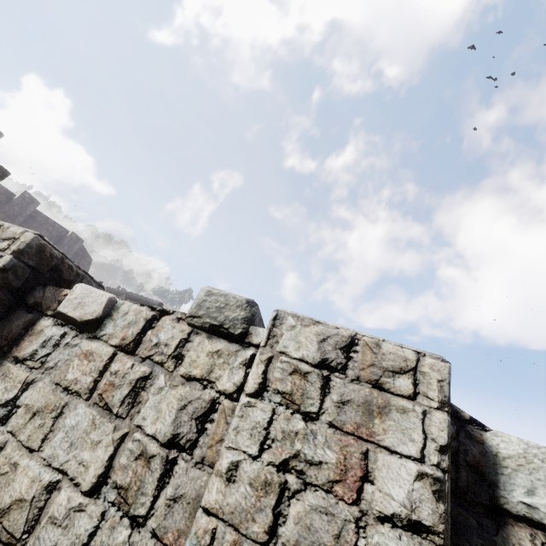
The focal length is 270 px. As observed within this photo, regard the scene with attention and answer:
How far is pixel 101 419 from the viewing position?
2289mm

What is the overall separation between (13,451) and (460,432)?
3.48 metres

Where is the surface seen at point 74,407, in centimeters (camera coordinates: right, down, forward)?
(-172, 117, 237)

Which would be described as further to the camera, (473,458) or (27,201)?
(27,201)

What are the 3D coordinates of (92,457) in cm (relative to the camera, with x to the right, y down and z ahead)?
(-141, 145, 214)

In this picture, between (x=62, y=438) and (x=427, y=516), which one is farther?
(x=62, y=438)

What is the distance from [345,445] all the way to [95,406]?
209cm

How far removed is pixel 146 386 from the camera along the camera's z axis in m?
2.40

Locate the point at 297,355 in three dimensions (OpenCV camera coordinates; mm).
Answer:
(177, 600, 1989)

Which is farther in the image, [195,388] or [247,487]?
[195,388]

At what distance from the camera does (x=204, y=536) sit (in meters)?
1.50

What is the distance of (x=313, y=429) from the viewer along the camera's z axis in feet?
5.63

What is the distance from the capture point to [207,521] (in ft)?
5.01

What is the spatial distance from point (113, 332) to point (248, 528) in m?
2.09

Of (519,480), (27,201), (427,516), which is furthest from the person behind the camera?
(27,201)

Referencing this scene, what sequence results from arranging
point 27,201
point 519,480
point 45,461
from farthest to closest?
point 27,201, point 45,461, point 519,480

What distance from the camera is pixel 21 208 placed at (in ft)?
67.6

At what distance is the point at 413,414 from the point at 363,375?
35 cm

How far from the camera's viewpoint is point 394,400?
1.75 metres

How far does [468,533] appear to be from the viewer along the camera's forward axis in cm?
166

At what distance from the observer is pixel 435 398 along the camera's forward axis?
68.2 inches

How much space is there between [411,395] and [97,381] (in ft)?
8.51

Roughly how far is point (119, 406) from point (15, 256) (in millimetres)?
2126
